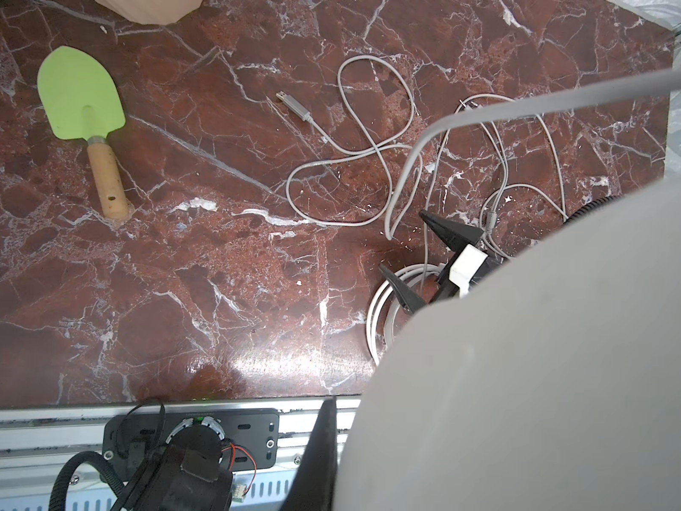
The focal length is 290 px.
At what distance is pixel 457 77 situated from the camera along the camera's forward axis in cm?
46.2

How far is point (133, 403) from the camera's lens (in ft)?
1.189

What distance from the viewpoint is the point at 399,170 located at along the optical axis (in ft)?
1.446

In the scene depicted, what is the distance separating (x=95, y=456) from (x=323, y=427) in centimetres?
35.7

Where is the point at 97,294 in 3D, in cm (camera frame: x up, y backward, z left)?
(-4.3, -35.2, 28.7)

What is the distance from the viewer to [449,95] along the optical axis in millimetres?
459

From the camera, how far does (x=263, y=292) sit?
15.59 inches

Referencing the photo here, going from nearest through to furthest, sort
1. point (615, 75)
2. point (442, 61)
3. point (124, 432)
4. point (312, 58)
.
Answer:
1. point (124, 432)
2. point (312, 58)
3. point (442, 61)
4. point (615, 75)

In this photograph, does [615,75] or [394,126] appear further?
[615,75]

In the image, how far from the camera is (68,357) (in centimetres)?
34.6

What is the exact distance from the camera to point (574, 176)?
1.725 feet

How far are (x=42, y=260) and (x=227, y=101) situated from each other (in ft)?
0.903

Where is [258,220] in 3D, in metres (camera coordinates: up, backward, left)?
(0.044, -0.393, 0.110)

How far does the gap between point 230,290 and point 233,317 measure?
0.112ft

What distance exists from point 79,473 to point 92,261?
232 mm

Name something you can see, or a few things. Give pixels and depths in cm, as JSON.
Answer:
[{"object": "glossy white headset", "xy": [375, 310], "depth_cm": 43.3}]

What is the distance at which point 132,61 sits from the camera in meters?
0.356

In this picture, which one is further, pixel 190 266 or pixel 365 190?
pixel 365 190
